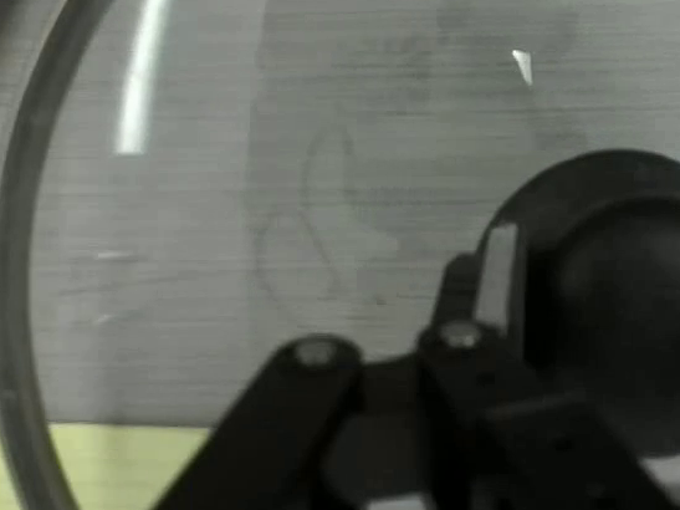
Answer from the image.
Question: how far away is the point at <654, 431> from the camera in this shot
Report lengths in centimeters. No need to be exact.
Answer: 15 cm

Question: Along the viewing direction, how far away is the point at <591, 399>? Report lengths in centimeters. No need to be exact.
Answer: 15 cm

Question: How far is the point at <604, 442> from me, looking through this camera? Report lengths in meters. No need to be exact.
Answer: 0.10 m

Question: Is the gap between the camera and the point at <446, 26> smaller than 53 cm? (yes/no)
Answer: Yes

